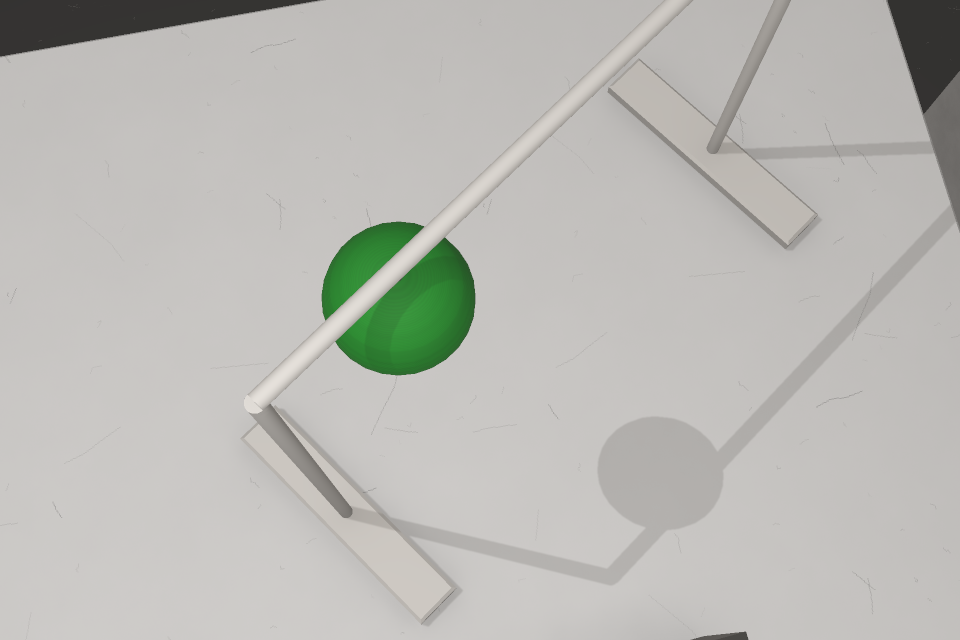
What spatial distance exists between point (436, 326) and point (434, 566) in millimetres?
322

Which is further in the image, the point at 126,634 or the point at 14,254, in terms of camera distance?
the point at 14,254

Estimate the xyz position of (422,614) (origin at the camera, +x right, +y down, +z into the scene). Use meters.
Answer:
(-0.034, 0.176, 0.753)

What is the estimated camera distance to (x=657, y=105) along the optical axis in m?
0.841

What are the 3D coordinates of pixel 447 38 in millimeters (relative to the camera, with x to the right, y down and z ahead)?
(-22, -194, 866)

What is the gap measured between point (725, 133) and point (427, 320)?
39.1 centimetres

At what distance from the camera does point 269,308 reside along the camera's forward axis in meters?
0.814

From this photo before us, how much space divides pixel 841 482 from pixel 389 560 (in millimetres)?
286

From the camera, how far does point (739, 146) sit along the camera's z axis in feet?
2.739

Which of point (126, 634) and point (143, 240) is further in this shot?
point (143, 240)

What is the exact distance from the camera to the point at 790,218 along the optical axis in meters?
0.820

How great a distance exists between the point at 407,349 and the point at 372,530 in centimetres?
31.5

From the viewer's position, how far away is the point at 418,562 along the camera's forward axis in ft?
2.496

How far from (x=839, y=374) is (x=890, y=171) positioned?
0.146 m

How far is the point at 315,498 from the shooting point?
770mm

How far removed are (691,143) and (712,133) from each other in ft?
0.053

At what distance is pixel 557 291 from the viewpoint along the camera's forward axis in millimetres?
819

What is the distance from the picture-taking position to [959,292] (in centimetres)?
82.0

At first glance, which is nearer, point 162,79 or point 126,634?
point 126,634

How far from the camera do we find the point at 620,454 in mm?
791

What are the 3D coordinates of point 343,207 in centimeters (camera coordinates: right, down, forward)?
(-9.1, -7.5, 83.3)
